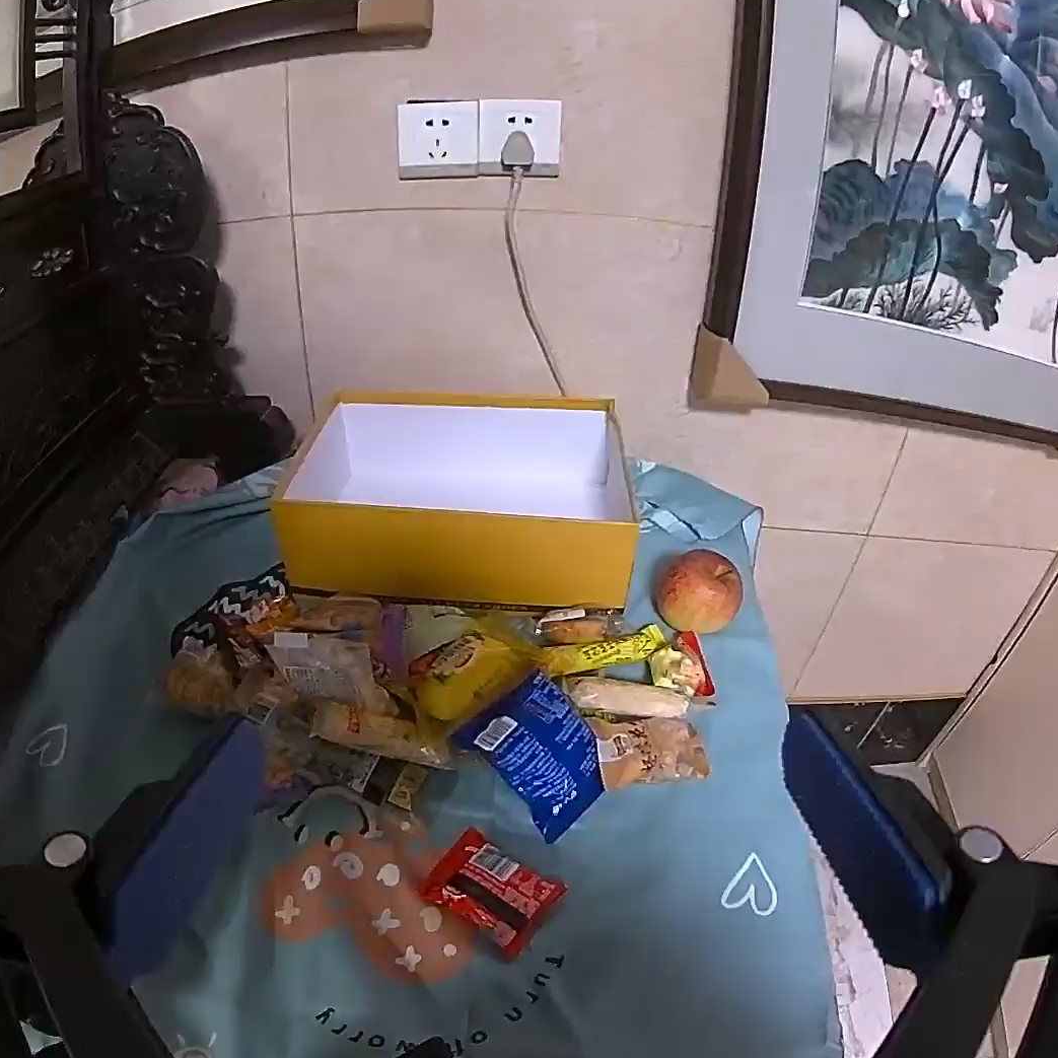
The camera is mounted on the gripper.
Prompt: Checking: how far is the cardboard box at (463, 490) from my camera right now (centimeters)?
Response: roughly 73.9 cm

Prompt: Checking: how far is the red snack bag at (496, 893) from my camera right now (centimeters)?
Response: roughly 36.1 cm

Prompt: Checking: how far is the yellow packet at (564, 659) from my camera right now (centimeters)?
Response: roughly 50.3 cm

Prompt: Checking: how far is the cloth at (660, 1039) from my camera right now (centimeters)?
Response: roughly 29.0 cm

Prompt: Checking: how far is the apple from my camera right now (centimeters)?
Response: roughly 54.1 cm

